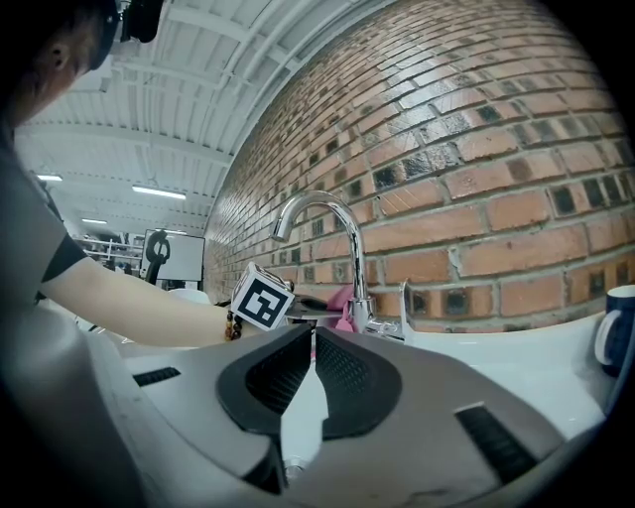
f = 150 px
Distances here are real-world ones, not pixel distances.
Between the point at (426, 297) and the point at (218, 289), the distance is 1.716 m.
As far as I can tell, the point at (210, 325) is 0.179 m from the camera.
The point at (413, 251) is at a depth of 0.229 m.
The estimated depth of the point at (200, 155) from the camera is 1.686 m.
